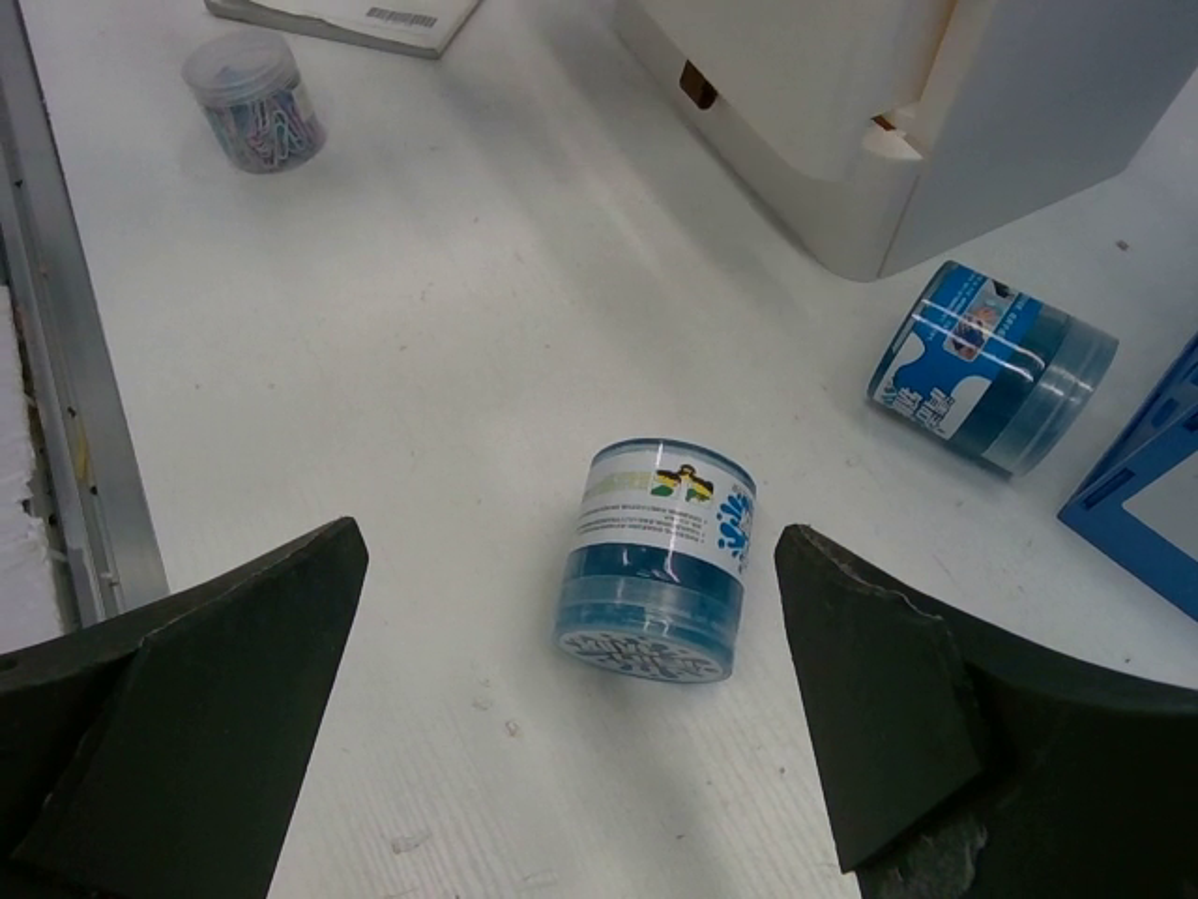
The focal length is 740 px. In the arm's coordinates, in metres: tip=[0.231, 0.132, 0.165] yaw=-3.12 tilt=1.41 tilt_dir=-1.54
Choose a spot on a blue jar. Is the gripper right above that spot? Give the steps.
Blue jar: at (650, 585)
Spot straight below the gripper: (594, 702)
Offset right in the image: about 0.019 m
Offset up in the image: about 0.023 m
Image right, in the arm's axes = (cos(yaw), sin(yaw)) = (cos(-3.12), sin(-3.12)) = (-1.000, -0.022)
Image up, in the arm's axes = (-sin(yaw), cos(yaw)) = (0.022, -1.000)
Move = offset right * image right + offset up * image up = 0.019 * (-1.000, -0.022) + 0.023 * (0.022, -1.000) = (-0.018, -0.023) m
New position = tip + move = (0.231, 0.132) + (-0.018, -0.023) = (0.213, 0.109) m
Length of the move = sqrt((-0.018)^2 + (-0.023)^2) = 0.029 m
Lined up (within 0.02 m)? 0.029 >= 0.02, so no
